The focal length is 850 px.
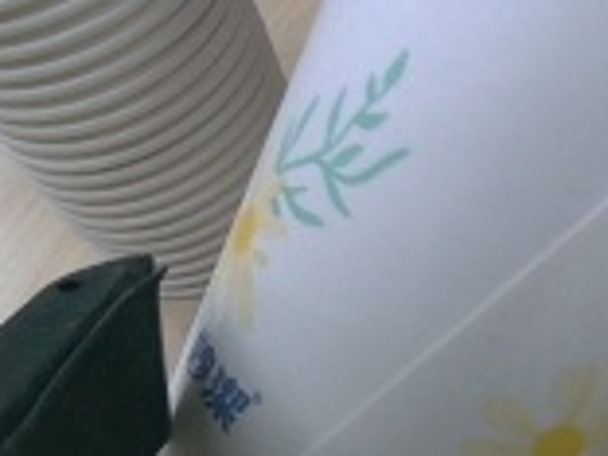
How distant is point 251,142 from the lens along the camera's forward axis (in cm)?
21.9

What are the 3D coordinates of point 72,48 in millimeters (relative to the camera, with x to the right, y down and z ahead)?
(-46, -36, 178)

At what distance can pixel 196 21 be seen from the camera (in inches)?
7.54

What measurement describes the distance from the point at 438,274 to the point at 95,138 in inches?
5.47

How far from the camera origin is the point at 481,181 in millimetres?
70

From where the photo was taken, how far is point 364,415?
0.079 m

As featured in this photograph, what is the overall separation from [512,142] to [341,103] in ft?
0.056

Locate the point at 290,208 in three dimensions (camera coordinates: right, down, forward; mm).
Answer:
(-1, -2, 82)

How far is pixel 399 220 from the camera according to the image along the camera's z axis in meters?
0.074

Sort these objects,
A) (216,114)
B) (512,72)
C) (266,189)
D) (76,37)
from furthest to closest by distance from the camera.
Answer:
1. (216,114)
2. (76,37)
3. (266,189)
4. (512,72)

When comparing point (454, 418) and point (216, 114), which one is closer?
point (454, 418)

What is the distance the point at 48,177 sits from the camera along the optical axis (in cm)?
21.3

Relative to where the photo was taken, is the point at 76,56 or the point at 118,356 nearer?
the point at 118,356

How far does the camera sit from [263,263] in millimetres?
85

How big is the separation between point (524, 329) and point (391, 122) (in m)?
0.021

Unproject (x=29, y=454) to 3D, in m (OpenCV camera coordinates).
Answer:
(-0.022, 0.018, 0.069)

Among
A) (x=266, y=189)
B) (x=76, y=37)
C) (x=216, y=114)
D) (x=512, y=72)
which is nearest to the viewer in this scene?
(x=512, y=72)

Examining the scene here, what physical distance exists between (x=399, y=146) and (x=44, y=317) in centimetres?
3.8

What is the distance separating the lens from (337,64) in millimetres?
79

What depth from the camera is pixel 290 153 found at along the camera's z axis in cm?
8.4

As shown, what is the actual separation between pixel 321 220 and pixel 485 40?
0.073 ft

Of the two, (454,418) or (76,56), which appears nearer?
(454,418)

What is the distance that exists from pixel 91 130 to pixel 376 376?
0.434 ft
